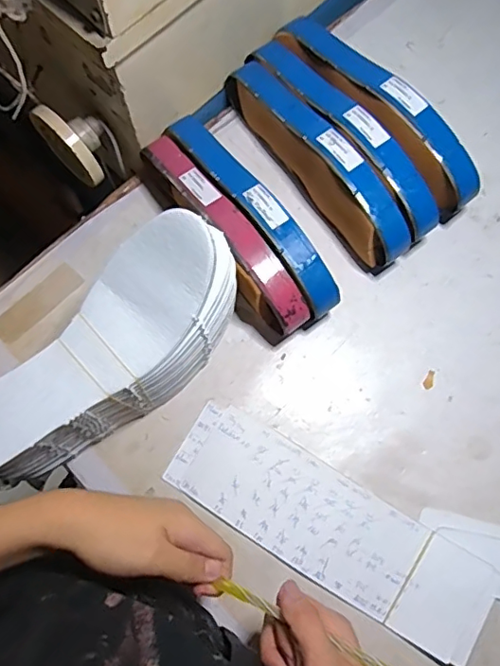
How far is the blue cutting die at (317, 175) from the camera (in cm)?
56.5
